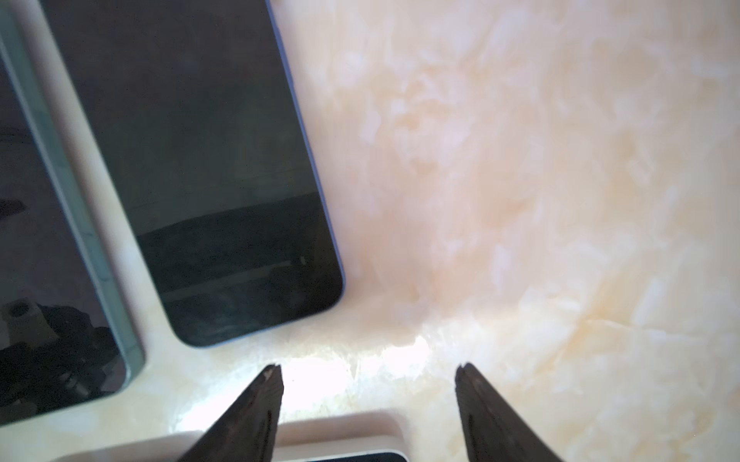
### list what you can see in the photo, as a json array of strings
["phone with a thin bluish edge", "phone with a grey-green edge", "white-edged device, partly in view", "two dark gripper fingers", "cream marbled surface"]

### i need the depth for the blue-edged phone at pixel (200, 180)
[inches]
3.7 inches.

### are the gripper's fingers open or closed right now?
they're open, with a wide gap between them.

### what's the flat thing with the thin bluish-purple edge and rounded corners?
it looks like a smartphone with a dark, glossy screen.

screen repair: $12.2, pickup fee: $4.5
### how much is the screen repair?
$12.2

